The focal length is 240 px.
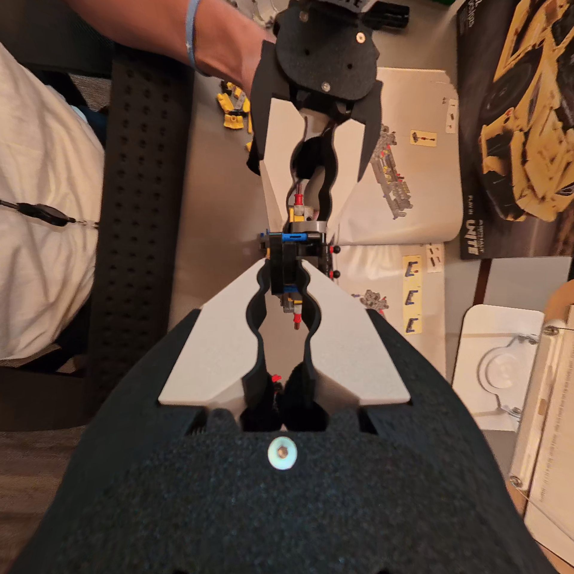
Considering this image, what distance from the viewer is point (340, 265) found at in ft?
1.263

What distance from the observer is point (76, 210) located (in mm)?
323

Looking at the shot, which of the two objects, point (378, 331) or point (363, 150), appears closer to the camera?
point (378, 331)

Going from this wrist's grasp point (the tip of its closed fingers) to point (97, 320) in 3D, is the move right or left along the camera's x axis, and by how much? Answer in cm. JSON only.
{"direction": "left", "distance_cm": 26.1}

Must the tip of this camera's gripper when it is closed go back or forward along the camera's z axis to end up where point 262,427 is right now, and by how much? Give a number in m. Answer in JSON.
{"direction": "forward", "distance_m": 0.211}

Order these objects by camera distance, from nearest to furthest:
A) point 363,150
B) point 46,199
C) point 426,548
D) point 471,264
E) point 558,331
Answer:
point 426,548
point 363,150
point 558,331
point 46,199
point 471,264

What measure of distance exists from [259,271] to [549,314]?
38.8 centimetres

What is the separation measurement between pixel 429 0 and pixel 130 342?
678mm

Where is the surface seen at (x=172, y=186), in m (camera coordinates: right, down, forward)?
(-0.159, -0.139, 0.332)

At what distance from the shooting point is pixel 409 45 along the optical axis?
1.217ft

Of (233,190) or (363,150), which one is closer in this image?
(363,150)

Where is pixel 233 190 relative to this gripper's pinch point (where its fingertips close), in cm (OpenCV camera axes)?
(-7.9, -12.9, 20.8)

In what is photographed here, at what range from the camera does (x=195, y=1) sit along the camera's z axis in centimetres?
23.0

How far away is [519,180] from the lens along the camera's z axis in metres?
0.310

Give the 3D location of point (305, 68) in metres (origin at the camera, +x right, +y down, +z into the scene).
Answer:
(0.012, -0.144, 0.159)

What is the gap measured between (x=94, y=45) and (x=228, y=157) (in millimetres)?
236

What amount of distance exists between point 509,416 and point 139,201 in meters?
0.688

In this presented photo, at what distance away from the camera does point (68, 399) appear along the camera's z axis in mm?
370

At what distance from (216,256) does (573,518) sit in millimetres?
527

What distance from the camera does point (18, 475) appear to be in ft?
3.367

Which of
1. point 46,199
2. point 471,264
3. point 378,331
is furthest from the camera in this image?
point 471,264

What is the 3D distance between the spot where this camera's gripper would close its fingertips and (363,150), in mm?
107

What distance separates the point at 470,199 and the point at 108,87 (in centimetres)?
125.5

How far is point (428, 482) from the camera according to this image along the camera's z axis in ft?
0.149

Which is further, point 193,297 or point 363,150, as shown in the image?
point 193,297

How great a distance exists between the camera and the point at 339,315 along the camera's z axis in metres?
0.092

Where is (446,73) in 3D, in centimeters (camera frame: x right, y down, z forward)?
(25.3, -33.7, 38.1)
